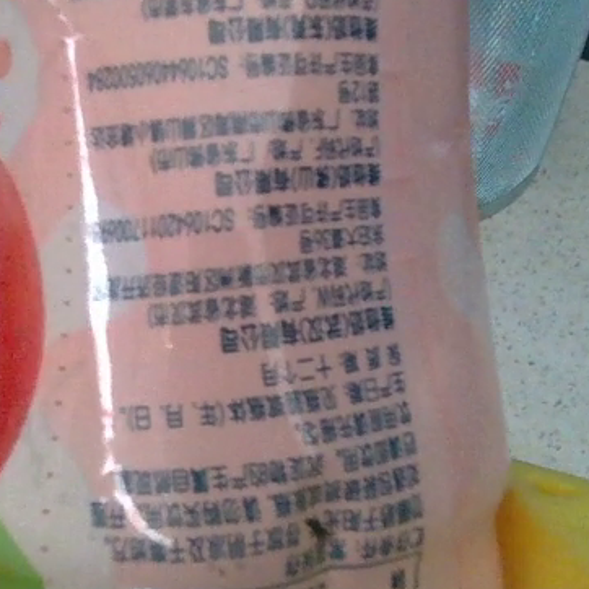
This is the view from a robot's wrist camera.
How far is it from the fingertips to the bin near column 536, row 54 in cm?
Answer: Approximately 35.6 centimeters
Using the camera on my hand, how far up or down is the pink label from where I point in cm?
Answer: Up by 4.5 centimeters
